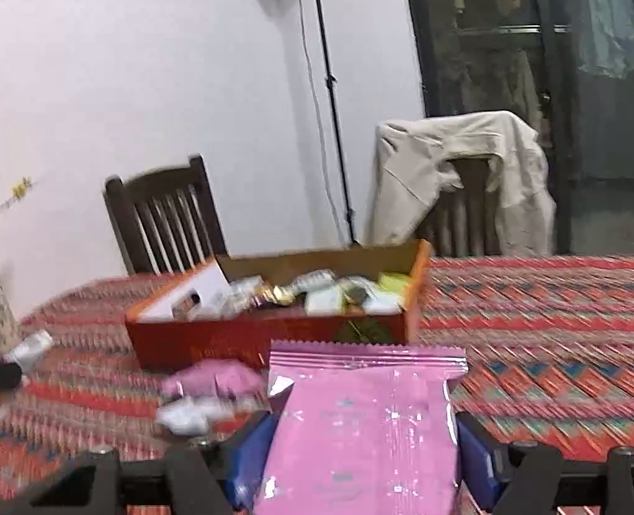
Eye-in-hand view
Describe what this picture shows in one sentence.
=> A gripper holds a shiny pink packet over a table with a red patterned cloth, where an open box of small wrapped items sits in front of two dark wooden chairs, one draped with a light-coloured garment.
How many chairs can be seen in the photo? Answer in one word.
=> Two
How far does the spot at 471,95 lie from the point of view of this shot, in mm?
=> 1929 mm.
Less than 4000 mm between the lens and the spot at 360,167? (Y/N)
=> Y.
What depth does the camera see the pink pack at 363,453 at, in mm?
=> 102 mm.
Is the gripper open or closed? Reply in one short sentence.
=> The gripper is closed around a pink packet.
